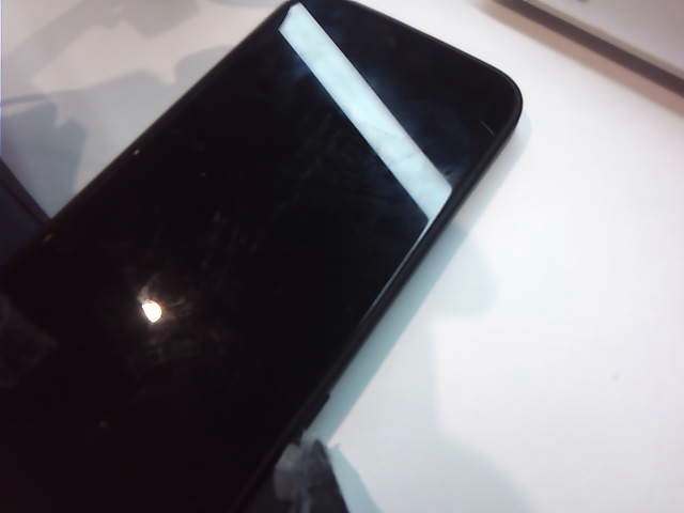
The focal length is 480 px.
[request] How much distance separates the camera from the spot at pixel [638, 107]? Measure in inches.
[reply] 5.2 in
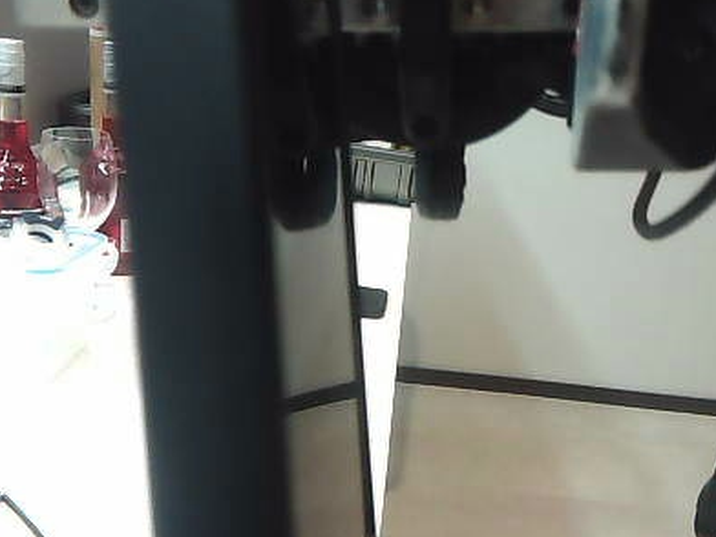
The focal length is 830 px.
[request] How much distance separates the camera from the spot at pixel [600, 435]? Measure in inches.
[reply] 88.8 in
